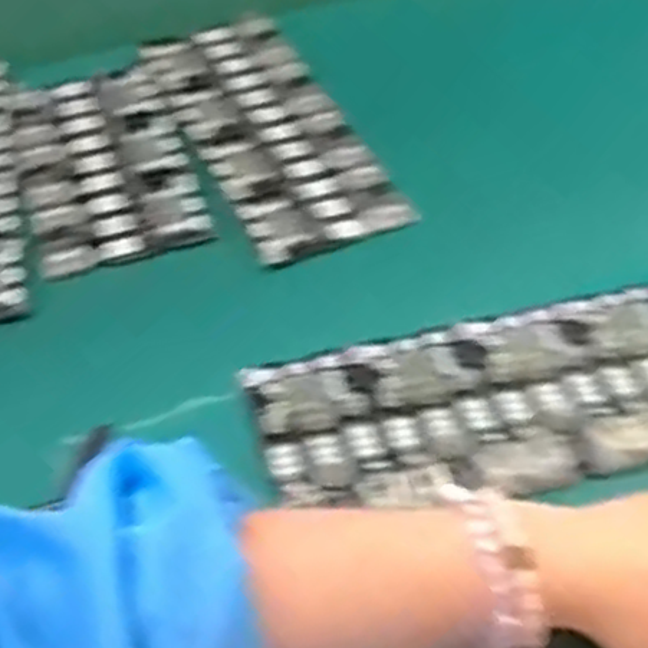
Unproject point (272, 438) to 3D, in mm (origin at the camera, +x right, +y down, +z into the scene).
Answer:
(-24, 54, 459)

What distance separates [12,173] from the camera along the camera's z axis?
0.604m

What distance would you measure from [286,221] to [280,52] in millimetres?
158

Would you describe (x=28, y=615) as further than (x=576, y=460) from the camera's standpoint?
No

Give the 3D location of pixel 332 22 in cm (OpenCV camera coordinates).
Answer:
(0.7, -22.8, 73.8)

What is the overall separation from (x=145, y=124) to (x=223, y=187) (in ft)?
0.248

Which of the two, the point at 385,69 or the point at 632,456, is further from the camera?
the point at 385,69

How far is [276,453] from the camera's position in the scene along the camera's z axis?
0.455 meters

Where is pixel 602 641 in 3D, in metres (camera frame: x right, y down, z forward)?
(0.107, 0.122, 0.378)

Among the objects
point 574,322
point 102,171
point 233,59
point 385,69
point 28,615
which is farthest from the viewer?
point 385,69

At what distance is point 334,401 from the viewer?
0.466 meters

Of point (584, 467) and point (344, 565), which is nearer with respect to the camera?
point (344, 565)

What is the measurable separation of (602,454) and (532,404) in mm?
40

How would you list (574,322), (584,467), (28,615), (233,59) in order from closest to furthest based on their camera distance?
(28,615), (584,467), (574,322), (233,59)

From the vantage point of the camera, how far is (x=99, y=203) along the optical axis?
0.592m

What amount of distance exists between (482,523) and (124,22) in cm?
92.3

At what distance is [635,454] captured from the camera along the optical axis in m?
0.459

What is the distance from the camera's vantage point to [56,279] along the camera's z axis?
556mm

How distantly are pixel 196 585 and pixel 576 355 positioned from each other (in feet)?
0.793

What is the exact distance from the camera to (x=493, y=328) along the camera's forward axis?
50.1 cm

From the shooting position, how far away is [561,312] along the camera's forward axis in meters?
0.508

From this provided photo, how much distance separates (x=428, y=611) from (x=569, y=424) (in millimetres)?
141

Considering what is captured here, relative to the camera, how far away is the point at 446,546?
371mm
